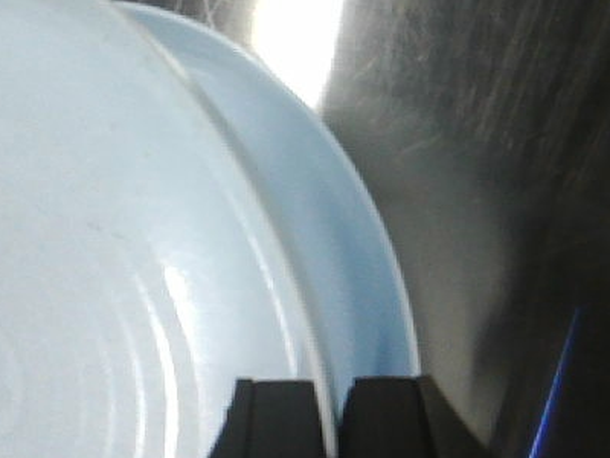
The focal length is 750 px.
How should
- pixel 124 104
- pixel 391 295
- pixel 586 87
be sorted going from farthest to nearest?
pixel 391 295 > pixel 586 87 > pixel 124 104

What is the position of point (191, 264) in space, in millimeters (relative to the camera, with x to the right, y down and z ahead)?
(-24, 8, 162)

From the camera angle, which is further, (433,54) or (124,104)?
(433,54)

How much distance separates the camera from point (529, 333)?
0.557ft

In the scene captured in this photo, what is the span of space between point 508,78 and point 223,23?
0.258 feet

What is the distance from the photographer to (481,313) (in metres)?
0.17

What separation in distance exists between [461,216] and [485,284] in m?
0.02

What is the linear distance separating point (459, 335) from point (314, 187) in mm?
52

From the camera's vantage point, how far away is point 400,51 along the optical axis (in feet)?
0.60

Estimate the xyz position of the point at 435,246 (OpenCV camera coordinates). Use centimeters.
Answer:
(3.1, 0.4, 18.0)

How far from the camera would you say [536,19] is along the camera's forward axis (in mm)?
170

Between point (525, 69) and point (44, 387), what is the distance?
132mm

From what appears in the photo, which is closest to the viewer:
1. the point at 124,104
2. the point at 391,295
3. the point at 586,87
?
the point at 124,104

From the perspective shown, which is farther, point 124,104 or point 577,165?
point 577,165

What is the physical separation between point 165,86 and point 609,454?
121 mm

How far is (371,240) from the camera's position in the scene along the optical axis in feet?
0.62

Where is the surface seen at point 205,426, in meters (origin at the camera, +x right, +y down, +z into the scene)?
(-0.021, 0.041, 0.158)

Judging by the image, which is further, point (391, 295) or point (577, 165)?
point (391, 295)

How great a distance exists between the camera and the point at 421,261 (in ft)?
0.59

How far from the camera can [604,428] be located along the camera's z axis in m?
0.16

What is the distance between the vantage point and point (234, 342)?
15.6 centimetres

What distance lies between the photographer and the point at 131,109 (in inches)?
5.55

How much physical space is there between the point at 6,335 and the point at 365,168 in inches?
3.70
